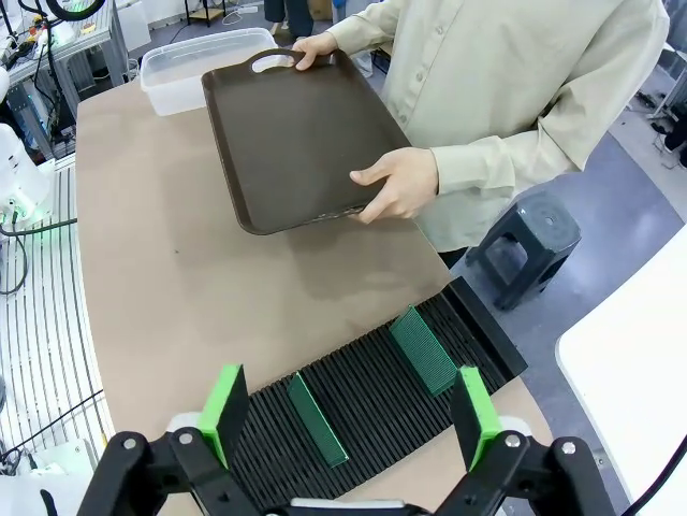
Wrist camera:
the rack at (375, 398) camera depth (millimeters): 515
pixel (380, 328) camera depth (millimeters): 565
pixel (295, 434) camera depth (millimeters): 480
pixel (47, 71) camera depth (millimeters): 1332
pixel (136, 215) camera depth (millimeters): 648
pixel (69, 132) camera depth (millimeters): 1650
